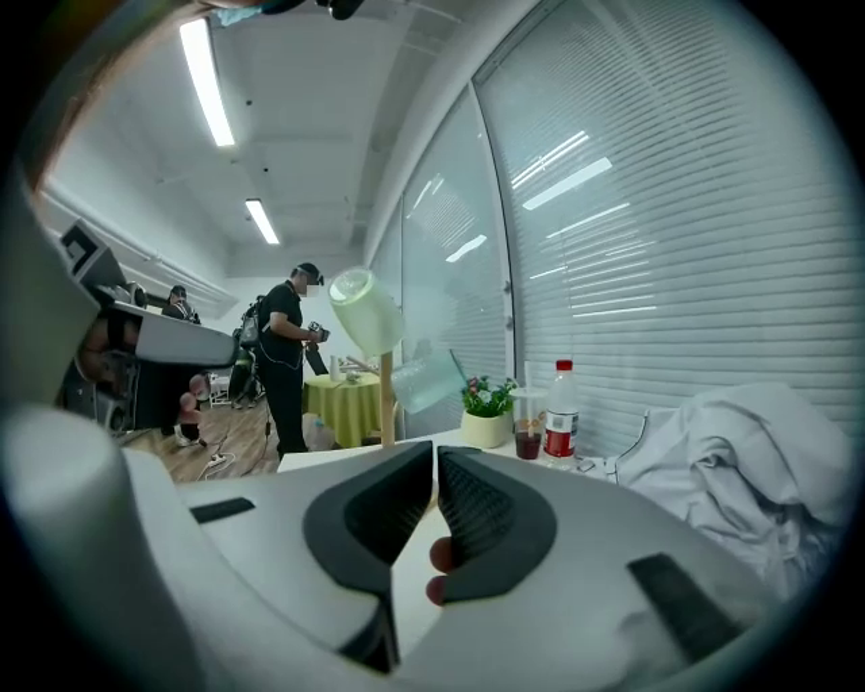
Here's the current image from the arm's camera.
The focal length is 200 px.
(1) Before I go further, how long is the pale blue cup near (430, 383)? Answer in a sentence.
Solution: Judging from the image, the pale blue cup near (430, 383) is about 99 millimetres long.
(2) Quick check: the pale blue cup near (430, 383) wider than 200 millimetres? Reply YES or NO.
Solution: NO.
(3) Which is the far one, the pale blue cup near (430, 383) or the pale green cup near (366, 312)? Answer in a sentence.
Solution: As for the pale blue cup near (430, 383) and the pale green cup near (366, 312), the farther away is the pale blue cup.
